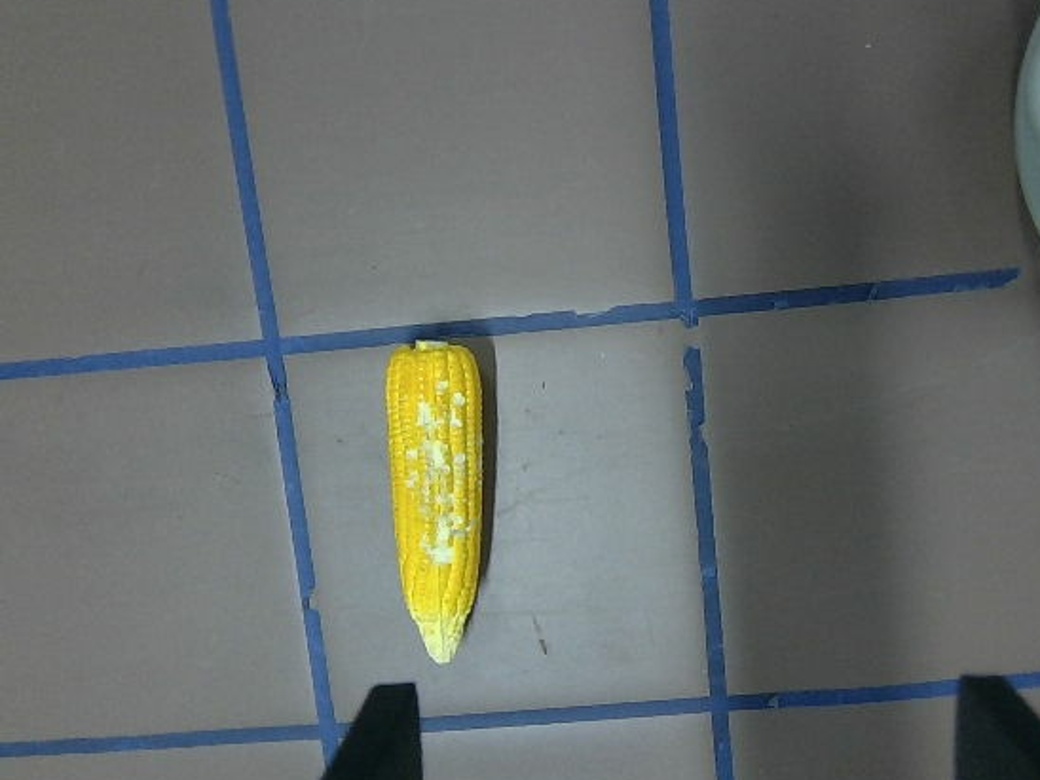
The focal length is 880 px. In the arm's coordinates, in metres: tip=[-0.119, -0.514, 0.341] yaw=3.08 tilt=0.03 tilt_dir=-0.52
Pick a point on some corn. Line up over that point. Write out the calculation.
Corn: at (431, 390)
Where the gripper would land: (657, 425)
Error right in the picture ≈ -0.117 m
Error up in the picture ≈ 0.028 m
Picture right, in the arm's axes = (cos(yaw), sin(yaw)) = (cos(3.08), sin(3.08)) = (-0.998, 0.062)
Picture up, in the arm's axes = (-sin(yaw), cos(yaw)) = (-0.062, -0.998)
Move = error right * picture right + error up * picture up = -0.117 * (-0.998, 0.062) + 0.028 * (-0.062, -0.998) = (0.115, -0.035) m
Target = tip + move = (-0.119, -0.514) + (0.115, -0.035) = (-0.004, -0.549) m
Distance to move = sqrt(0.115^2 + (-0.035)^2) = 0.120 m
Lined up before moving (within 0.02 m)? 0.120 >= 0.02, so no
